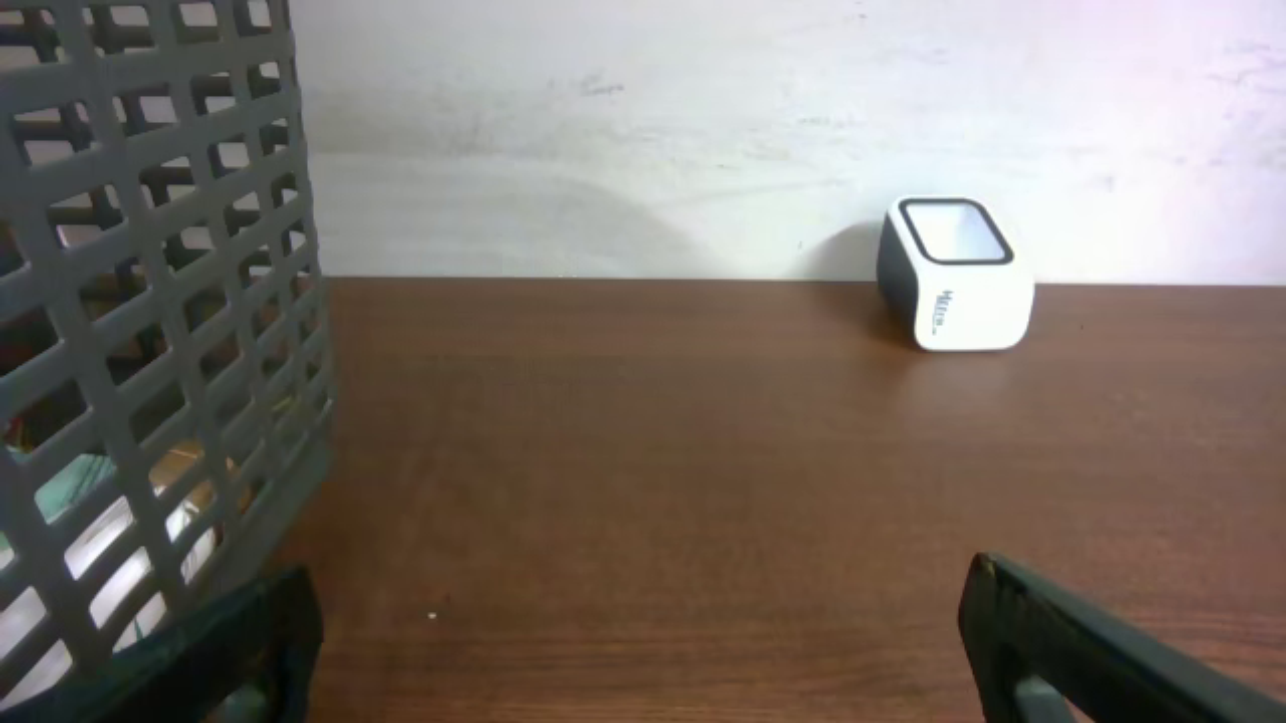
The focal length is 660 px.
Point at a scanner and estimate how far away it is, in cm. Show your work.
Location: (955, 274)
Opposite edges: (877, 273), (1031, 273)
Size in pixels = 1031 - 877 = 154 px
Actual size ≈ 12.4 cm
Depth = focal length × actual size / size in pixels = 660 × 12.4 / 154 = 53.1 cm
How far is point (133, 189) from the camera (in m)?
0.200
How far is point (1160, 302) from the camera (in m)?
0.596
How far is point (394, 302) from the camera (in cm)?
58.3
